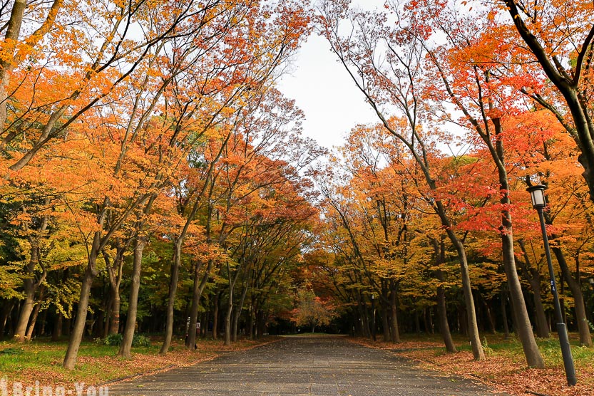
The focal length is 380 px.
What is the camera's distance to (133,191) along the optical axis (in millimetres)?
11884

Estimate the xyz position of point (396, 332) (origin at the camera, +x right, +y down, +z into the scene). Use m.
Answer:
(6.13, 8.35, 23.64)

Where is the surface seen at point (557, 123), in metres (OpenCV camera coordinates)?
(8.34, -2.39, 12.27)

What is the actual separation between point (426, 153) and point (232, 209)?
10.3 meters

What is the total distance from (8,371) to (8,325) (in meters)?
37.3

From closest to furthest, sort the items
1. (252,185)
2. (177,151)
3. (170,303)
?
(177,151), (170,303), (252,185)

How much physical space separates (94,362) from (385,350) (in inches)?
573

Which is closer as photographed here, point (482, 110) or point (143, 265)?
point (482, 110)

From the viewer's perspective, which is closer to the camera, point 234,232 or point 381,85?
point 381,85

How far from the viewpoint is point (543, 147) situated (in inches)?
591

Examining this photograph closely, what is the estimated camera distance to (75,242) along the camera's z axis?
2040 centimetres

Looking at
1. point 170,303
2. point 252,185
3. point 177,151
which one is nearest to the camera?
point 177,151

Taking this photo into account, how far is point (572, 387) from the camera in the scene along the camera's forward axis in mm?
7400

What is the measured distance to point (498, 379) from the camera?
30.0 ft

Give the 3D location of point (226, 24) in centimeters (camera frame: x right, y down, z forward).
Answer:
(-160, -392, 870)

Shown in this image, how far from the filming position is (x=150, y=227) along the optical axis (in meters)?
14.9

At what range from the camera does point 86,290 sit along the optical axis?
1065cm

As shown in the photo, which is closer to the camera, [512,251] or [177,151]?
[512,251]

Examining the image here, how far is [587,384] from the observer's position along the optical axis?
741 cm

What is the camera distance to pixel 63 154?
38.0ft

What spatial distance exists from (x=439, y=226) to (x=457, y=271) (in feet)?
28.3

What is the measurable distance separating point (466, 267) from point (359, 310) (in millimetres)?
23943

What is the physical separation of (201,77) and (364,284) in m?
19.7
